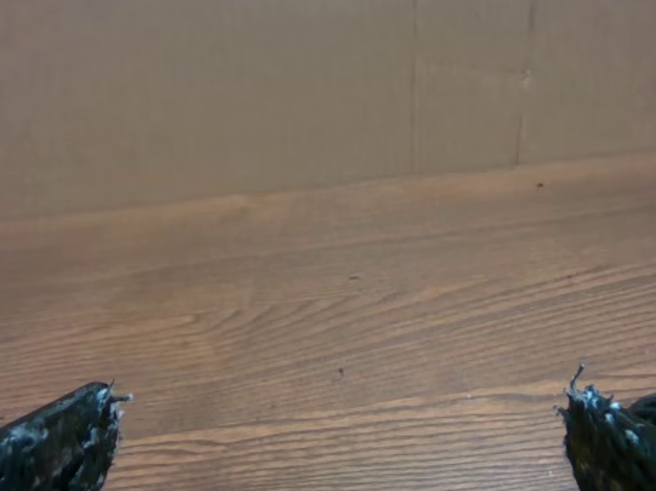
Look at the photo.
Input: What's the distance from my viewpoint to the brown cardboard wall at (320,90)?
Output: 57 cm
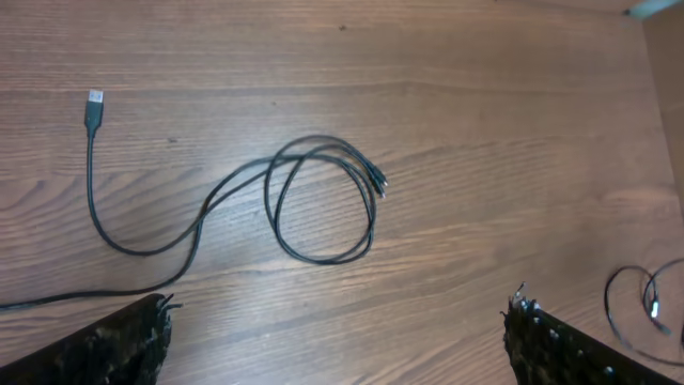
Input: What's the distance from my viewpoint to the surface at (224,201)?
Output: 40 cm
